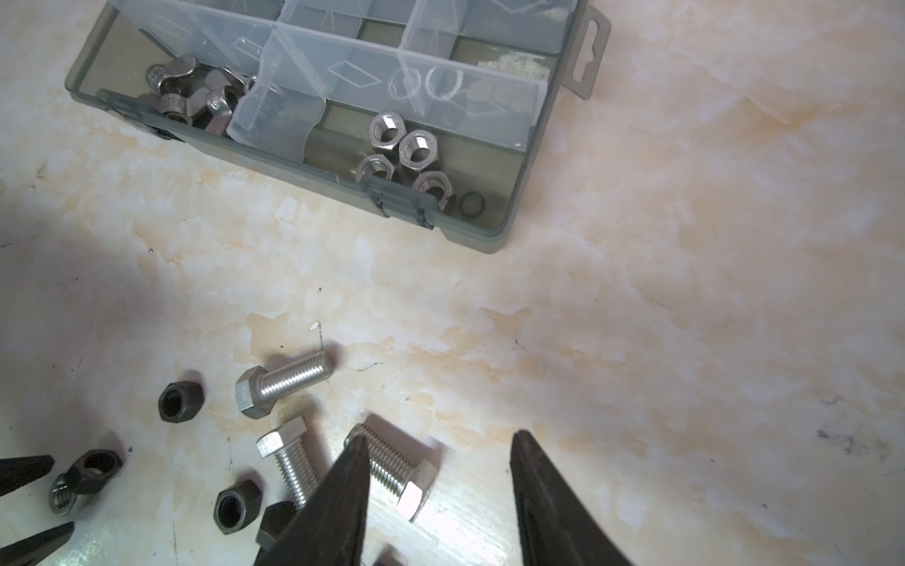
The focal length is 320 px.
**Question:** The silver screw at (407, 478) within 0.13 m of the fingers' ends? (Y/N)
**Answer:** Y

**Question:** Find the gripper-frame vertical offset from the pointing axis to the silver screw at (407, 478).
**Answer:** 0.069 m down

